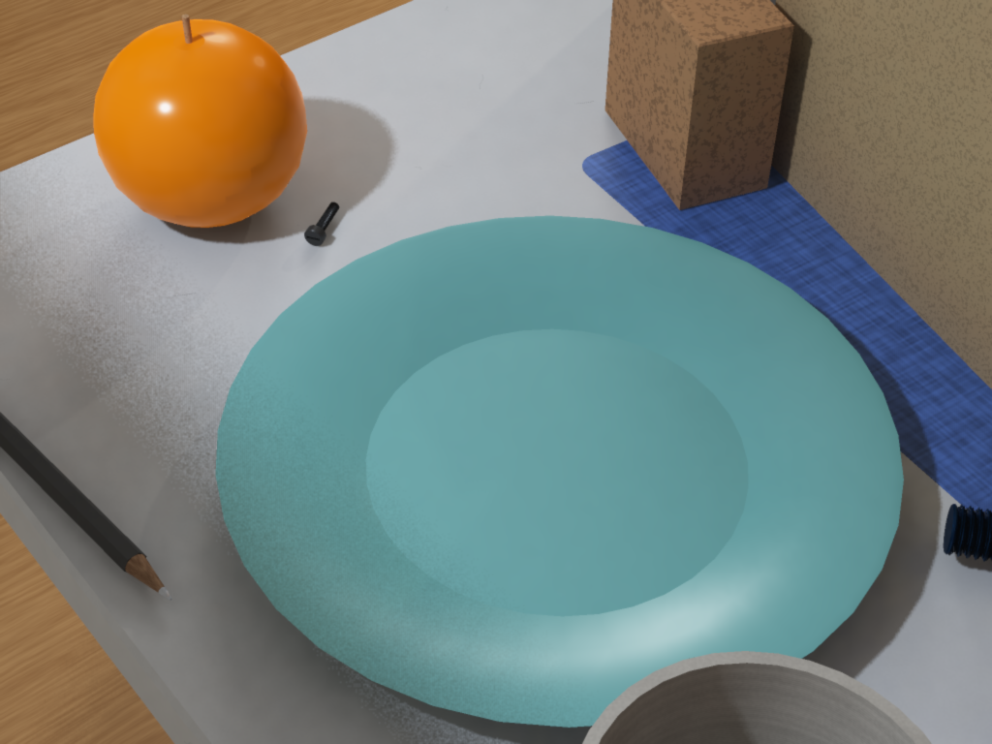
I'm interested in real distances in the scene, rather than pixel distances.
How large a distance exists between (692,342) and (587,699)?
15.3cm

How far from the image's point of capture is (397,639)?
17.44 inches

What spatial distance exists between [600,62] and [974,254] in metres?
0.21

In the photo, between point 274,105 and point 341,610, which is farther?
point 274,105

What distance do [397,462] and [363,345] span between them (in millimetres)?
49

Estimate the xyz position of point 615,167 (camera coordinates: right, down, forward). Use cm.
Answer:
(4.6, -8.0, 61.7)

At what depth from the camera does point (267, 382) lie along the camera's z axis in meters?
0.51

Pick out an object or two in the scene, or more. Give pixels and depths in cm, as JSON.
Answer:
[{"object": "bolt", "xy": [319, 229], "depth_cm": 57.8}, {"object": "plate", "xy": [555, 465], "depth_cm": 50.2}]

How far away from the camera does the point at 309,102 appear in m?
0.65

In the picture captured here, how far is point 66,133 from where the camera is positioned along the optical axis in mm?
1682

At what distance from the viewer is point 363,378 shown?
523 mm

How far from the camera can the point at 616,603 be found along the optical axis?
46.4 cm

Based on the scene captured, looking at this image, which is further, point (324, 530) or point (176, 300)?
point (176, 300)

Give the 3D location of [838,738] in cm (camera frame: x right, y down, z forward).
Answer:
(7.3, 7.8, 34.0)

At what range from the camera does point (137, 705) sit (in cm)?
118.4

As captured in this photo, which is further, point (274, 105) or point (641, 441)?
point (274, 105)

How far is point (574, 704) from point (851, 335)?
0.626 feet

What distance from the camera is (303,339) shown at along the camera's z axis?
0.53 meters
